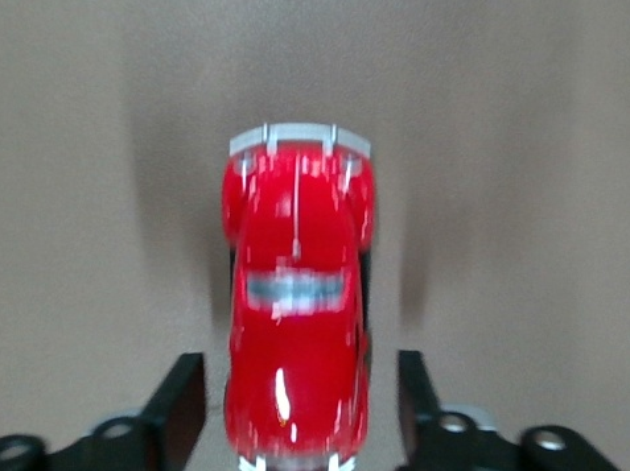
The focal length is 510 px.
1. In the picture from the camera on the wrist, what's the up/down difference between the toy at 299,180 and the gripper's direction line?
A: 2.6 inches down B: 2.6 inches up
B
2. Depth reading at the toy at 299,180?
A: 15.7 inches B: 9.1 inches C: 5.3 inches
C
